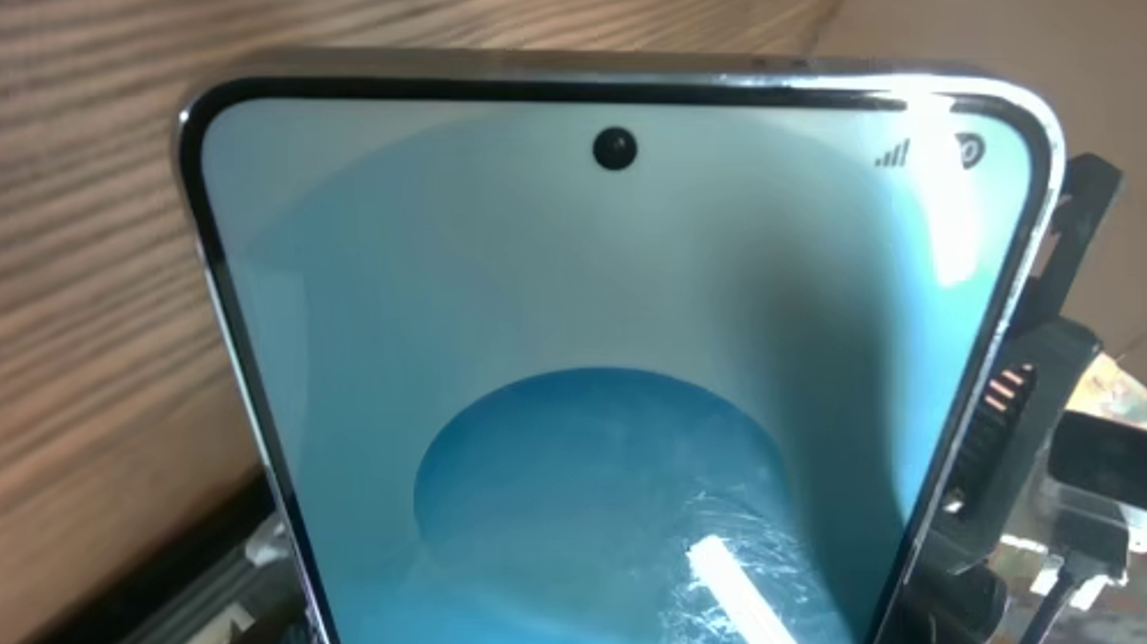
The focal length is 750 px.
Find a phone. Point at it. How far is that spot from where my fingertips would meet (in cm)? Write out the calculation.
Where the fingertips would meet: at (593, 629), depth ≈ 9.5 cm
Phone: at (614, 284), depth ≈ 6.6 cm
Forward = object depth - fingertip depth = 6.6 - 9.5 = -2.9 cm
Right of the fingertips ≈ 0.2 cm
Down from the fingertips ≈ -4.1 cm
Straight-line distance = √(forward² + right² + down²) = √((-2.9)² + 0.2² + (-4.1)²) = 5.0 cm
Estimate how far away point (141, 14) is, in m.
0.135
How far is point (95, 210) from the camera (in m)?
0.155
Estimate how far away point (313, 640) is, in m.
0.086
